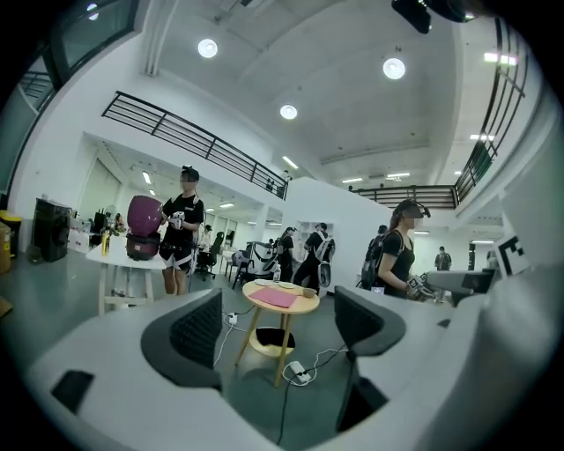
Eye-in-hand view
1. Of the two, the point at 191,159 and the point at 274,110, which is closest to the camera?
point at 191,159
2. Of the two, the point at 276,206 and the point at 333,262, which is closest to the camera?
point at 333,262
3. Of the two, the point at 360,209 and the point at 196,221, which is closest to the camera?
point at 196,221
